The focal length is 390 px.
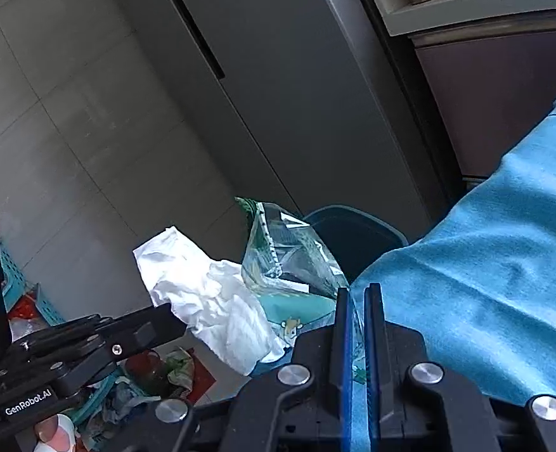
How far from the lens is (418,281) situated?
0.777ft

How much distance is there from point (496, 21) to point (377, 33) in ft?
0.767

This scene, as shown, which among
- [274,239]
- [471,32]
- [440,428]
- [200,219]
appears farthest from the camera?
[200,219]

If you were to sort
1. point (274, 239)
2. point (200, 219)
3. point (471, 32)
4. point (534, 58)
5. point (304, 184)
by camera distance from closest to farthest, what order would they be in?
point (274, 239)
point (534, 58)
point (471, 32)
point (304, 184)
point (200, 219)

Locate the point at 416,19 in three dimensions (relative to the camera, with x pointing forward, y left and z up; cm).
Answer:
(55.6, -22.0, 34.7)

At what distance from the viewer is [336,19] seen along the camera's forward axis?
0.576 metres

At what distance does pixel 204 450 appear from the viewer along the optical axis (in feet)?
0.229

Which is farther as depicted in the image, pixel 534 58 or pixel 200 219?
pixel 200 219

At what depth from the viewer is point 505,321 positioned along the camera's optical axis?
17.9 cm

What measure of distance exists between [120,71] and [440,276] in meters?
1.357

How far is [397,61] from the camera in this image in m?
0.653

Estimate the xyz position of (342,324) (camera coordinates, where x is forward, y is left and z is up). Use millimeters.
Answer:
(99, -16, -26)

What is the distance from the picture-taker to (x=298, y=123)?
2.888ft

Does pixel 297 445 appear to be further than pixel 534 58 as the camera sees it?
No

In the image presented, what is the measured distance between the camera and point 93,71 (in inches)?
47.25

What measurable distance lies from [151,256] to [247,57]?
0.749 metres

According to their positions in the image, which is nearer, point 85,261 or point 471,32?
point 471,32

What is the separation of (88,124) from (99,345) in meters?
1.278

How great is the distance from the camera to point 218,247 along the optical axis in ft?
5.161

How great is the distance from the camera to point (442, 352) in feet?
0.604

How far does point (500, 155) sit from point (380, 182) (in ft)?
0.890

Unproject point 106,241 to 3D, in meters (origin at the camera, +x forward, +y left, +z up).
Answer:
(1.335, 0.633, -0.063)

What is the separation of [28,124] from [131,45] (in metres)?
0.465
